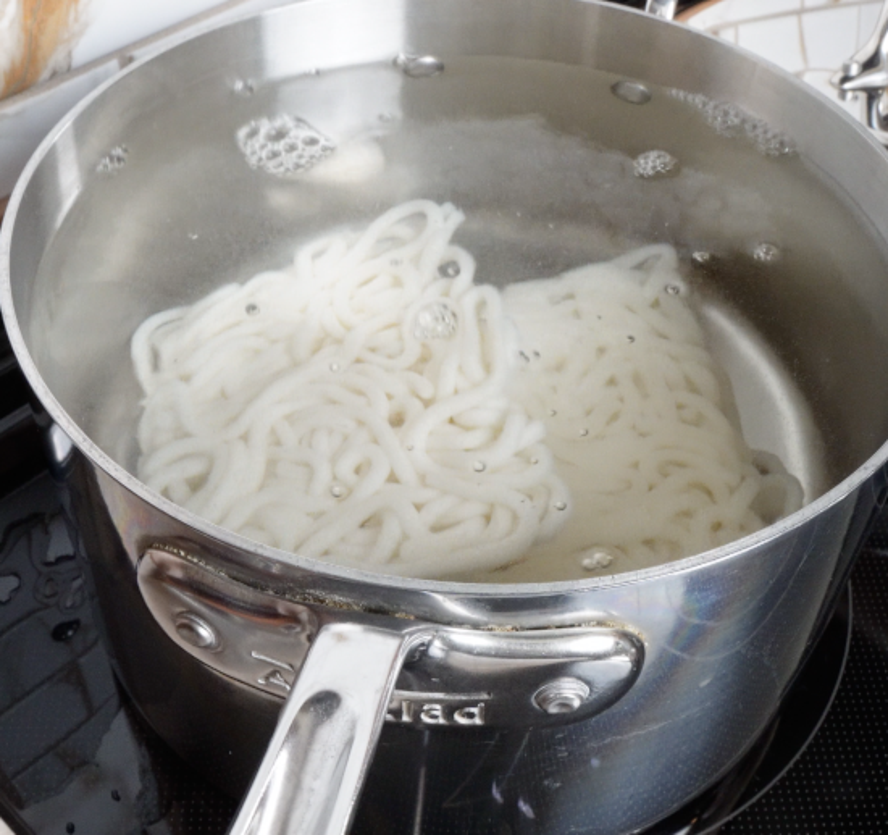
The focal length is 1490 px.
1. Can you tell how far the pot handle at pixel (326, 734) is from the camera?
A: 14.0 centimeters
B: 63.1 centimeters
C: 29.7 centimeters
C
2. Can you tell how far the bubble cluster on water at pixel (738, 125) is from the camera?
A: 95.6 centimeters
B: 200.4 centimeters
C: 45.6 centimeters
C
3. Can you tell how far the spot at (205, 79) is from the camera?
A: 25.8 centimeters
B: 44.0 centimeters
B
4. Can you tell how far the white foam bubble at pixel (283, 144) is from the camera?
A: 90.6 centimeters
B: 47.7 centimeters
B
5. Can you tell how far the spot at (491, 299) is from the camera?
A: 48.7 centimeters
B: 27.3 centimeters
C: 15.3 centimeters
A
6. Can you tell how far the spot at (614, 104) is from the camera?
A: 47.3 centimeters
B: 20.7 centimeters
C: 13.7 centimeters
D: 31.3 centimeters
A
